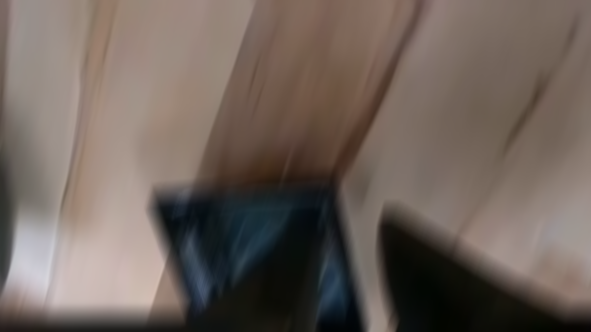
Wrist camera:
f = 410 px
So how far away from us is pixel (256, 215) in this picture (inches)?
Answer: 4.2 inches.
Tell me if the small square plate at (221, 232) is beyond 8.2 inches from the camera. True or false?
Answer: False.
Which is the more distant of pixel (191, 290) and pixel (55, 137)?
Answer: Pixel (55, 137).
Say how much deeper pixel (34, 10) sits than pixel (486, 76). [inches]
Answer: 1.8 inches.
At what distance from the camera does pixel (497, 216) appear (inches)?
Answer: 4.2 inches.
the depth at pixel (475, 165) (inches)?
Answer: 4.1 inches.
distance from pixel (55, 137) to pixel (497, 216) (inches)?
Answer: 6.1 inches.
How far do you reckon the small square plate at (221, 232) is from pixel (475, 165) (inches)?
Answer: 2.8 inches.
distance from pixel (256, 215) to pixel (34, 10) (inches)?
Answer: 4.3 inches.
